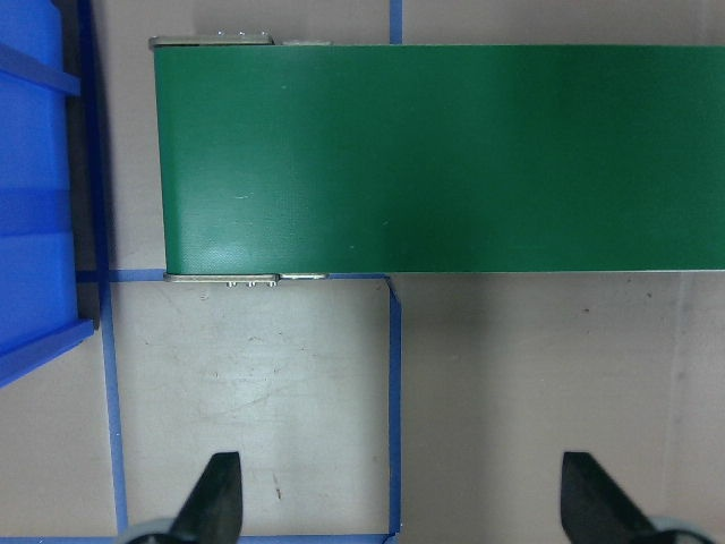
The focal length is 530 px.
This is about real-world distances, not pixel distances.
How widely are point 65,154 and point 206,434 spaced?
25.4 centimetres

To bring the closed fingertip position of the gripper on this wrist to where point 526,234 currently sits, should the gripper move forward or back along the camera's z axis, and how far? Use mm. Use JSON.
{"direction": "forward", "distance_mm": 201}

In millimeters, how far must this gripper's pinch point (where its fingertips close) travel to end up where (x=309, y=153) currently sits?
242

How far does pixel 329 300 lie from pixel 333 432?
11.5 centimetres

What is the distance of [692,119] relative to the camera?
352 millimetres

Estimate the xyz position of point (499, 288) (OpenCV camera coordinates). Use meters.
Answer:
(0.111, 0.012, 0.438)

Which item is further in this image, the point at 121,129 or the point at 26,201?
the point at 121,129

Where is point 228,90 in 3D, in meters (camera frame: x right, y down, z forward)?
(-0.090, -0.121, 0.346)

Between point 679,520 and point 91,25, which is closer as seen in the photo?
point 91,25

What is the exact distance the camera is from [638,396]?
0.45 metres

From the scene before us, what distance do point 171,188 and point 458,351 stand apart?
0.26 meters

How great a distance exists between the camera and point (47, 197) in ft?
1.26

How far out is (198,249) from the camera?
360mm

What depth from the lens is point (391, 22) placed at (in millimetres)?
407

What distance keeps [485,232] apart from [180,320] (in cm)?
25.7

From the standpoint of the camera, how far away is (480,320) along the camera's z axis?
441mm

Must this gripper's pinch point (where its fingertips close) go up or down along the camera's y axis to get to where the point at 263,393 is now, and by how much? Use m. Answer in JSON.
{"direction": "down", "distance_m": 0.044}

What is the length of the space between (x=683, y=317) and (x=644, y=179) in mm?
156

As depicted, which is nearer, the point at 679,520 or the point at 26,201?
the point at 26,201

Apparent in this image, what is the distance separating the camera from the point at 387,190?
35.6 centimetres

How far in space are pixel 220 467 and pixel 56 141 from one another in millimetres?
357

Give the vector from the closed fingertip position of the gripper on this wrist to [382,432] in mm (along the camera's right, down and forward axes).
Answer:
(2, 79, 293)

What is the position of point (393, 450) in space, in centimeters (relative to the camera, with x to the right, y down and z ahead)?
(2.4, 15.3, 45.6)

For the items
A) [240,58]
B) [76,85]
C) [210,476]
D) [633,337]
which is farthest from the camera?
[633,337]

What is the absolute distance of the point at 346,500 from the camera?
0.46 metres

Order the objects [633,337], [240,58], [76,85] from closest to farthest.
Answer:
[240,58] → [76,85] → [633,337]

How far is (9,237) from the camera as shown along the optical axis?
1.120ft
